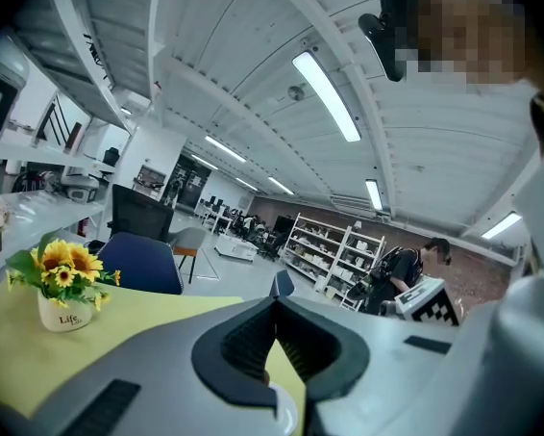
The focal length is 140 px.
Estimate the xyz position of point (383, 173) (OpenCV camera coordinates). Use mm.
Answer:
(2149, -883, 2382)

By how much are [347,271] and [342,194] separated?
2.264m

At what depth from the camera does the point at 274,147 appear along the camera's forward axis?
3306mm

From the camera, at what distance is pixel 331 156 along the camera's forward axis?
277.7cm

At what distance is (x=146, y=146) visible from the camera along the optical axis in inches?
132.97

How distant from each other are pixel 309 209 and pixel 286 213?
78.3 cm

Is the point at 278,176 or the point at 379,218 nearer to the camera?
the point at 379,218

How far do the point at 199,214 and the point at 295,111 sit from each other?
4.071 metres

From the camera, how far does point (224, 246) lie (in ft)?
10.710

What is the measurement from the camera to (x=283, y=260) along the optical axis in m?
4.908

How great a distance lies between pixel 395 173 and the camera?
7.074 feet

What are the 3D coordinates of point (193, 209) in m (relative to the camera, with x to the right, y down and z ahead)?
(-2.748, -0.325, 4.747)

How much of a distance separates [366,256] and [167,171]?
6.437m

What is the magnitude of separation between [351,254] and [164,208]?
4.369m

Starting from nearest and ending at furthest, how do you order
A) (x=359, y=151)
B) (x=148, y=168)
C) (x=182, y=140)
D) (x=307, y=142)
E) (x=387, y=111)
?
(x=387, y=111) → (x=359, y=151) → (x=307, y=142) → (x=148, y=168) → (x=182, y=140)

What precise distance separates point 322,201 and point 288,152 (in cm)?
227.5

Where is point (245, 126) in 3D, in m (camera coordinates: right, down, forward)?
(-0.575, -2.016, 2.901)

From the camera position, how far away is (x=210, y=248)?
3.337 metres

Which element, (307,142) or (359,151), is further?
(307,142)

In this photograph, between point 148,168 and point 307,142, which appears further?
point 148,168

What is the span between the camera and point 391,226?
342.3 centimetres

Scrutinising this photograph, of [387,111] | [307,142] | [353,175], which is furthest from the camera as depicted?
[353,175]

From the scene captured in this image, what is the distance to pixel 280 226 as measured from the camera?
4888mm
